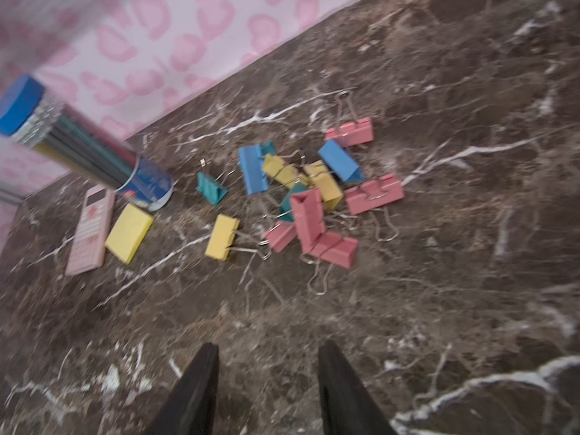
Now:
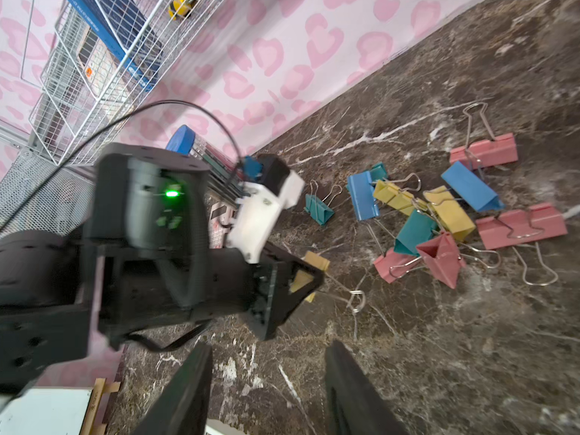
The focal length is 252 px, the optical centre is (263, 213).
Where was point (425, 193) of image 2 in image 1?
[305, 167]
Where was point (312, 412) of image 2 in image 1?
hidden
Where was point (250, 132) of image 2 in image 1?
[136, 106]
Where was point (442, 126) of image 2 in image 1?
[319, 110]
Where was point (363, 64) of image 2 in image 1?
[255, 47]
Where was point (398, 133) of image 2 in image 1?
[285, 114]
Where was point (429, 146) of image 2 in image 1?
[310, 127]
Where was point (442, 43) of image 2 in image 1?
[320, 37]
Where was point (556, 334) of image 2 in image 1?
[397, 278]
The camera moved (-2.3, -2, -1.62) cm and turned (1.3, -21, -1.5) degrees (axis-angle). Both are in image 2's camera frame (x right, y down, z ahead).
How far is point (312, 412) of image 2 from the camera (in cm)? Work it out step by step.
Same point in image 1: hidden, so can't triangulate
Depth ≈ 28.3 cm
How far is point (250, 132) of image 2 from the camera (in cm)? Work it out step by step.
Same point in image 1: (136, 106)
Lens distortion: small, but non-square pixels can throw off triangulation
Depth ≈ 61.4 cm
